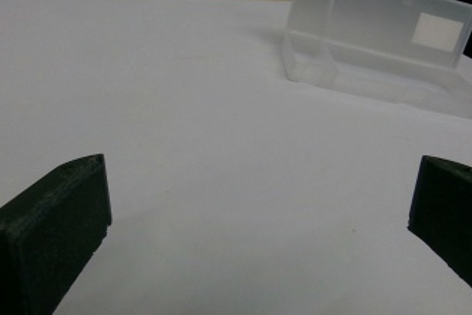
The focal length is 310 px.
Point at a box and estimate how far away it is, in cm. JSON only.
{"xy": [380, 37], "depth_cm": 35.9}
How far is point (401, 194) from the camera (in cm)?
20.9
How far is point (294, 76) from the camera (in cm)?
30.7
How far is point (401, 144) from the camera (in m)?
0.256
